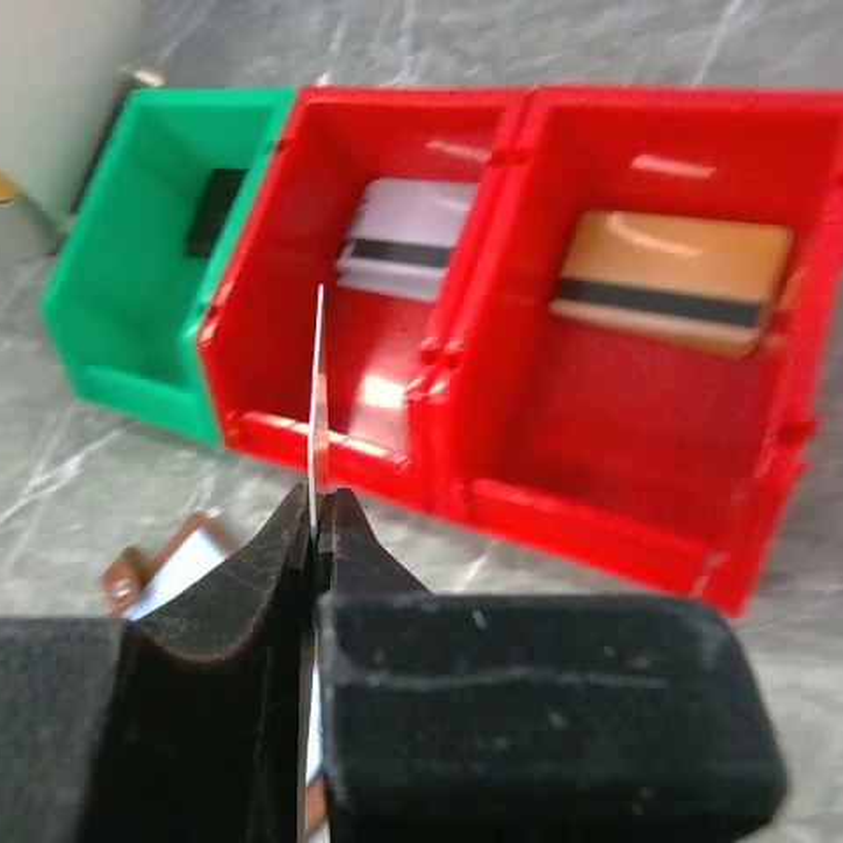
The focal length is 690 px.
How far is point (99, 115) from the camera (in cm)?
44.3
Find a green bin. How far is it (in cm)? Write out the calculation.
Position in the image: (123, 306)
Endpoints: (121, 411), (191, 90)
Size in the image = sqrt((191 - 121)^2 + (411 - 90)^2) = 329 px
True size: about 18.2 cm
Depth = focal length * true size / size in the image = 690 * 18.2 / 329 = 38.2 cm
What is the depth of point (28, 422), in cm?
47.7
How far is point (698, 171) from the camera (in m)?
0.28
